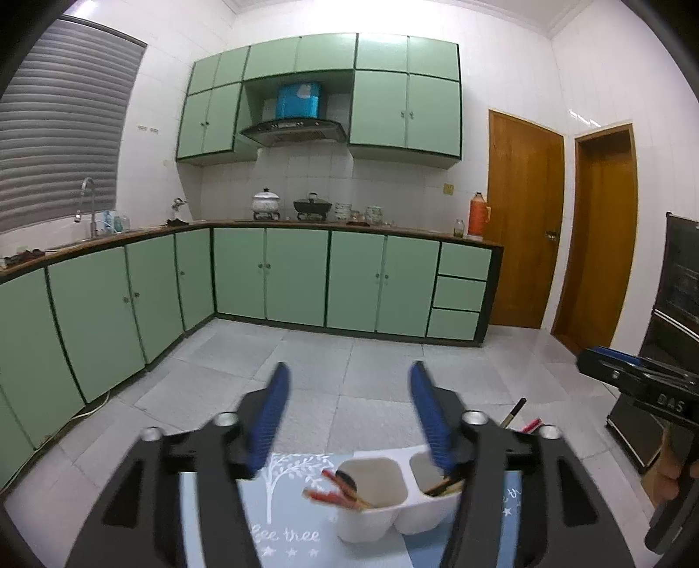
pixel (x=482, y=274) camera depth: 1.68 m
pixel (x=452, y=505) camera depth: 0.22 m
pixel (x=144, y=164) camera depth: 1.44 m
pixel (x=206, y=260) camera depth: 1.83 m
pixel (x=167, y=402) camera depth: 1.03 m
